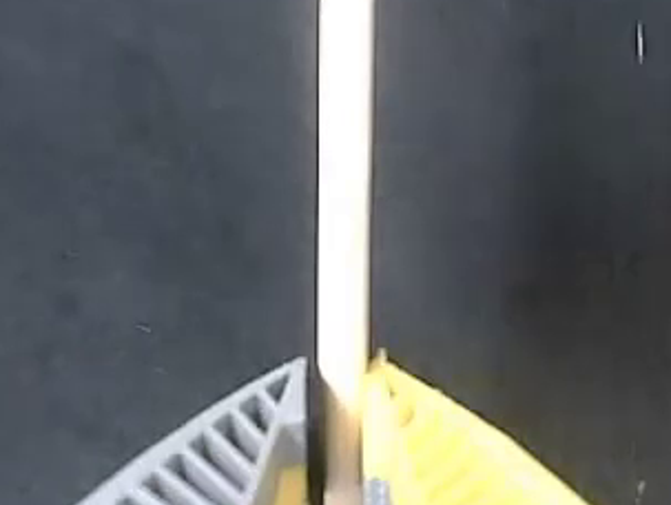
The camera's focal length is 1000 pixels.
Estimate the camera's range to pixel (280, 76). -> approximately 17.2 centimeters
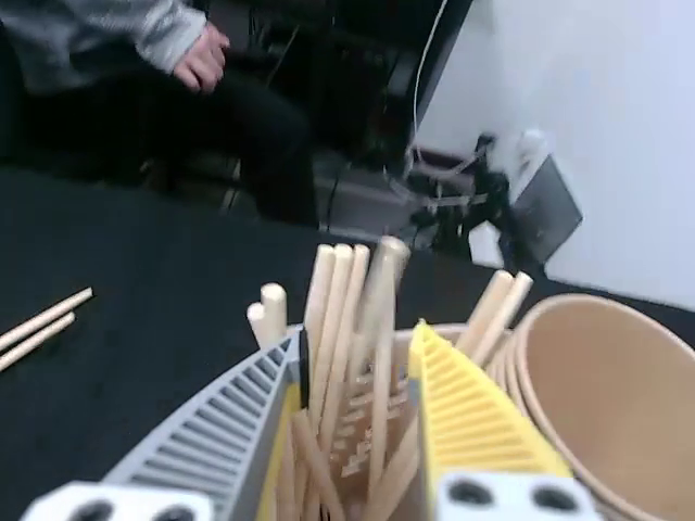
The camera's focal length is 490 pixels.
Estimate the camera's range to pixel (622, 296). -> approximately 46.4 centimeters
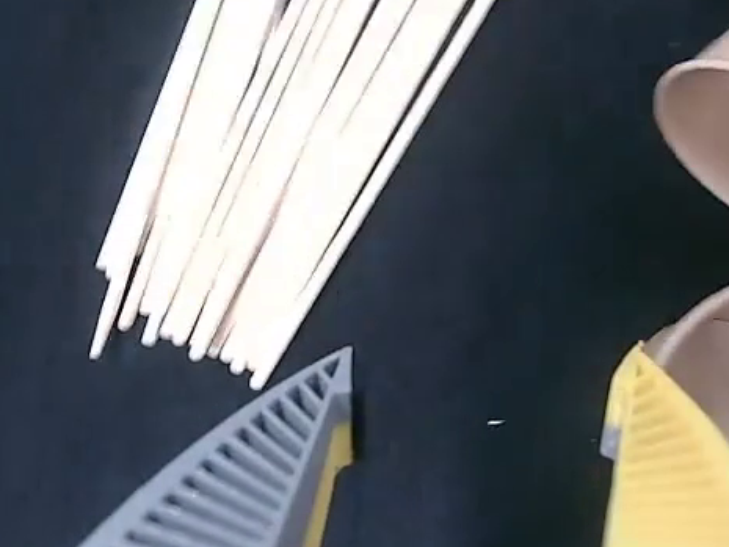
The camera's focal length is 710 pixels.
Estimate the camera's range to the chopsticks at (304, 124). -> approximately 27.1 centimeters
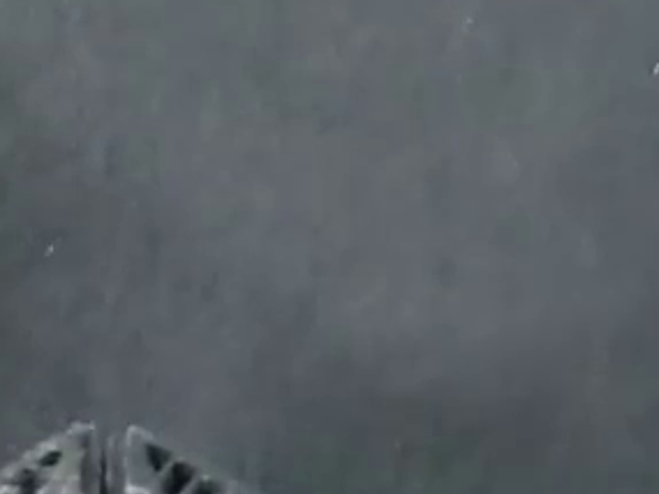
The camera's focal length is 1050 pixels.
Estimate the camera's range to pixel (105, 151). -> approximately 19.0 centimeters
